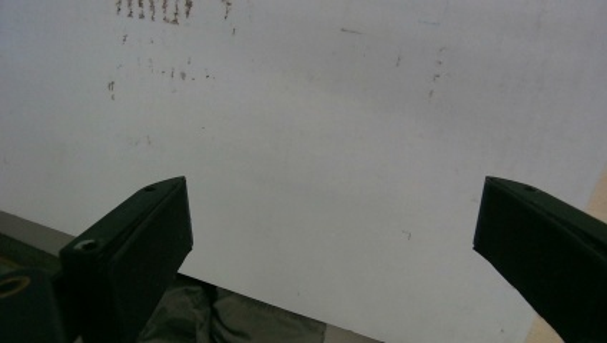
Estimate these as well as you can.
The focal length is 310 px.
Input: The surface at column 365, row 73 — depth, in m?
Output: 0.222 m
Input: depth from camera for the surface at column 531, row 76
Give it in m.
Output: 0.197 m
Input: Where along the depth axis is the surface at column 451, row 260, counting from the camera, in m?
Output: 0.233 m
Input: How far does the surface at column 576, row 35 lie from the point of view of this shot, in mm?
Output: 187 mm
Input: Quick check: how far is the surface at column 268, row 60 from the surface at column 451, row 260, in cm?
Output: 20.5 cm
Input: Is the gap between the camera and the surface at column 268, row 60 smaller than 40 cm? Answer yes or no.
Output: Yes
